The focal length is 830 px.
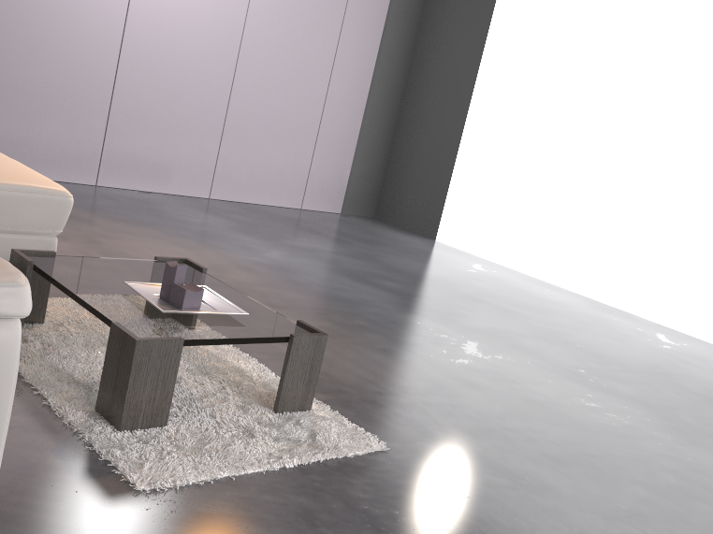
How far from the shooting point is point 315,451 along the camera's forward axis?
2505mm

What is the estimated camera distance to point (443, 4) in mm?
7804

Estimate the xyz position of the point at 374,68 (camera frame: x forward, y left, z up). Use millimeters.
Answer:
(7800, -174, 1872)

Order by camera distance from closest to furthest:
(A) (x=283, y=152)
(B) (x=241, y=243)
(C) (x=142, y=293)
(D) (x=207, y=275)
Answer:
(C) (x=142, y=293) < (D) (x=207, y=275) < (B) (x=241, y=243) < (A) (x=283, y=152)

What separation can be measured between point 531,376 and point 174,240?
7.64ft

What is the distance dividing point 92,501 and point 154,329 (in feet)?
1.94

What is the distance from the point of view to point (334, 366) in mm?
3370

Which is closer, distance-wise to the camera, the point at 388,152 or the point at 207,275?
the point at 207,275

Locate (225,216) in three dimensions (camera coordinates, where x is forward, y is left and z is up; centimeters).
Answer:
(633, 99, 38)

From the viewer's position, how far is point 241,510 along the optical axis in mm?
2079

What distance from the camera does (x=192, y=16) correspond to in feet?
21.0

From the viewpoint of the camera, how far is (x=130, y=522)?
191cm

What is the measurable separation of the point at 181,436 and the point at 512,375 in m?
1.91

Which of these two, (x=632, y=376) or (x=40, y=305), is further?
(x=632, y=376)

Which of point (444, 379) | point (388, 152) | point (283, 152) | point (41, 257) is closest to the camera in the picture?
point (41, 257)

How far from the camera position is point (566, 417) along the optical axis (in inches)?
134

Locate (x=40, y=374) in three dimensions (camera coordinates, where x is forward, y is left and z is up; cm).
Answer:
(258, 97, -33)

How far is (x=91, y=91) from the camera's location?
6.06m

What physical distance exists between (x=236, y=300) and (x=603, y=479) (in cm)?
142

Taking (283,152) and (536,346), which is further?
(283,152)

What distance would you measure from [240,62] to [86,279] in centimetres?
436

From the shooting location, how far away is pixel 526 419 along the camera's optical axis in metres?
3.26

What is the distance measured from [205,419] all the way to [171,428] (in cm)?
13
